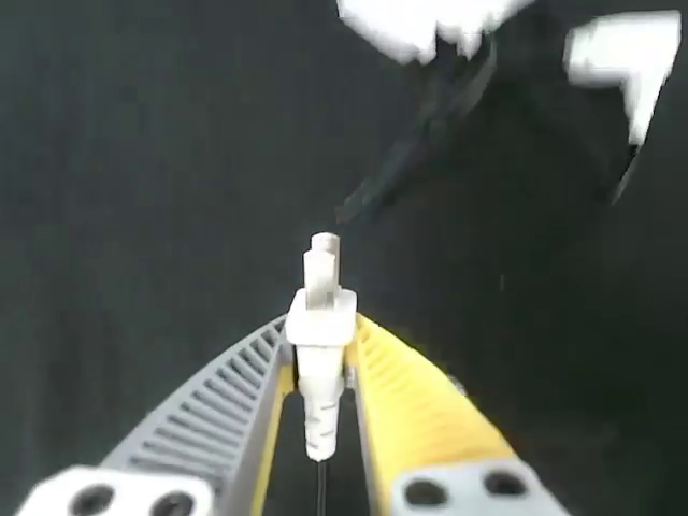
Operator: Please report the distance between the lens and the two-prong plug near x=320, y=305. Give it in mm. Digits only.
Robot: 122
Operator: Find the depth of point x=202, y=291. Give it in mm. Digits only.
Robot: 272
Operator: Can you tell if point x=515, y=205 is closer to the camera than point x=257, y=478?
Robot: no
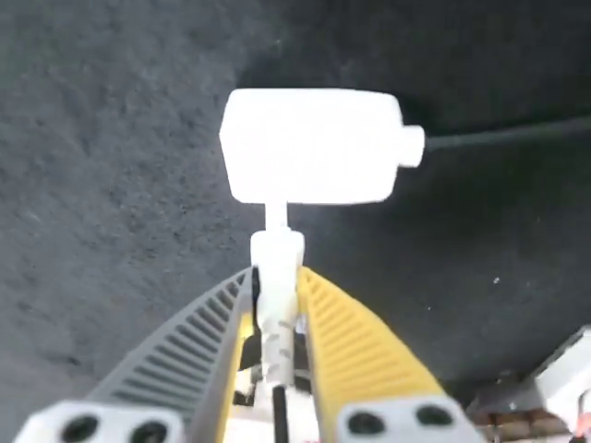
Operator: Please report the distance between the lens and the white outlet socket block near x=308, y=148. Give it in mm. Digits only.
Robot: 114
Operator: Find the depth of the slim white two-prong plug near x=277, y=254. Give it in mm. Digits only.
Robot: 124
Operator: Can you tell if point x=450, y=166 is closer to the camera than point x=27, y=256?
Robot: yes
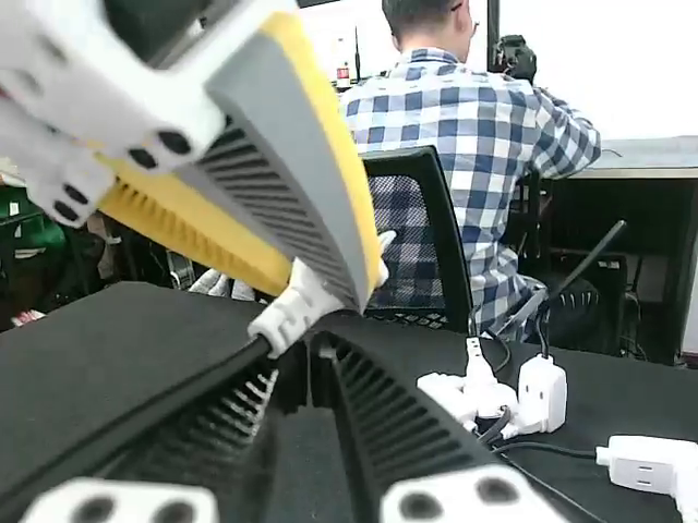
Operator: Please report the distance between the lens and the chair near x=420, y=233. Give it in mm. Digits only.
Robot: 654
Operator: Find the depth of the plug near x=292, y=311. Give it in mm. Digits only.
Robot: 118
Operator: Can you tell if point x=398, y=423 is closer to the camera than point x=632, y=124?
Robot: yes
